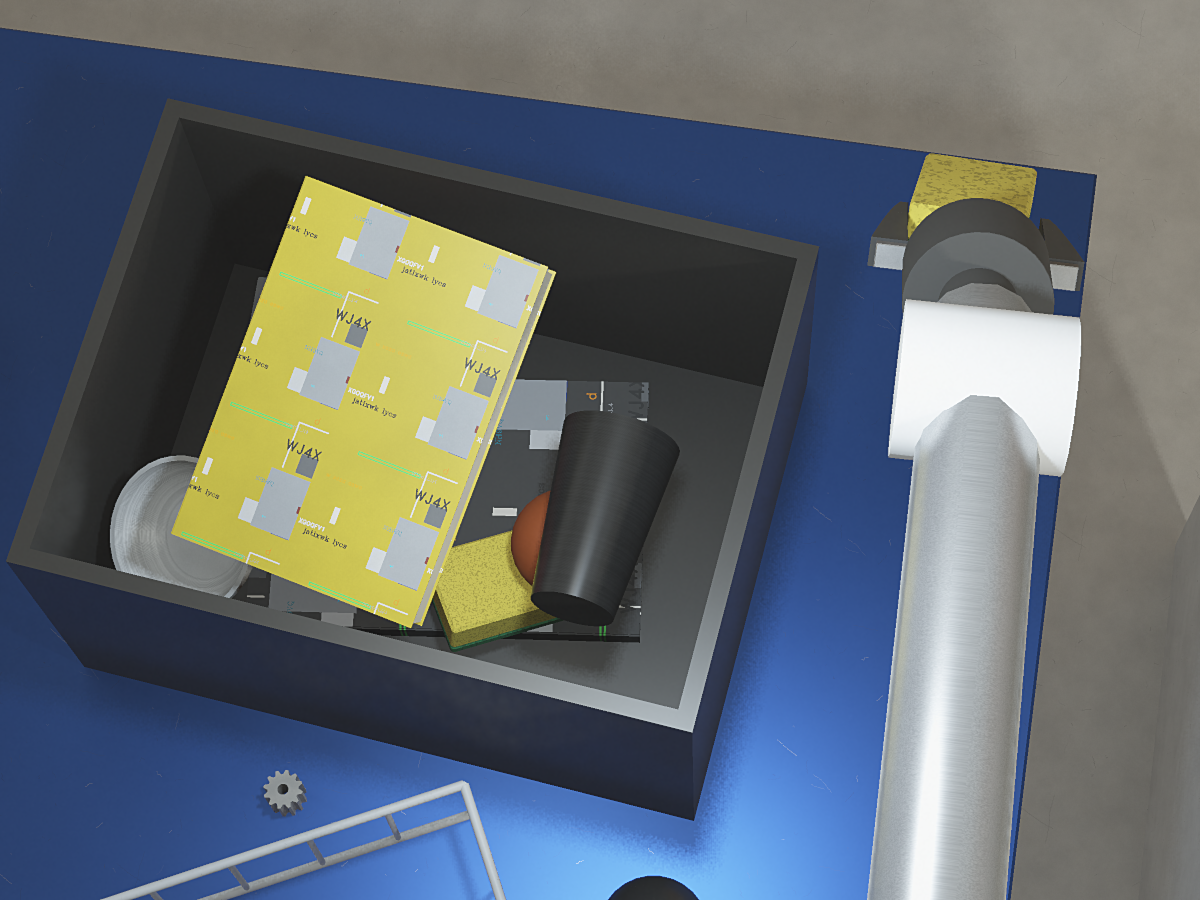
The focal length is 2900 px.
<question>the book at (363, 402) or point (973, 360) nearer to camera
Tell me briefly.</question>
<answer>Point (973, 360), it seems.</answer>
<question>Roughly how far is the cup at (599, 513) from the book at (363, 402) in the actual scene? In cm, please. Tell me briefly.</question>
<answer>15 cm</answer>
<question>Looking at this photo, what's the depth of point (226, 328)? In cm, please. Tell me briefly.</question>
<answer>Approximately 192 cm.</answer>
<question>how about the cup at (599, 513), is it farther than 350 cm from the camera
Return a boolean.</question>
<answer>false</answer>
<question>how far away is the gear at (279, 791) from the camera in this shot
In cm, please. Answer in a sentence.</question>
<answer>It's about 180 cm away.</answer>
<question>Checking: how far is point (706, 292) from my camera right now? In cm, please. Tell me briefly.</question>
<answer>177 cm from the camera.</answer>
